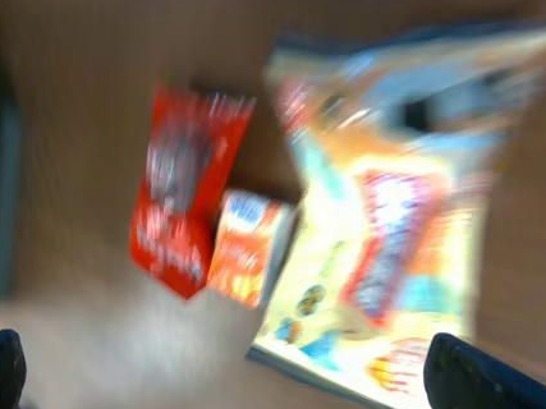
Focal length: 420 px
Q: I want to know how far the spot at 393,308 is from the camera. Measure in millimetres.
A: Roughly 219 millimetres
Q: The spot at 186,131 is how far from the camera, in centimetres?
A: Roughly 33.0 centimetres
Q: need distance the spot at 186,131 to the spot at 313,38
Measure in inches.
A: Roughly 4.7 inches
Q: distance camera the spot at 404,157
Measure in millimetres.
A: Roughly 212 millimetres
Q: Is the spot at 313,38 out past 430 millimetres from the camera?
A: No
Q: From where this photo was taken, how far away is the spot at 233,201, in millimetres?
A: Roughly 306 millimetres
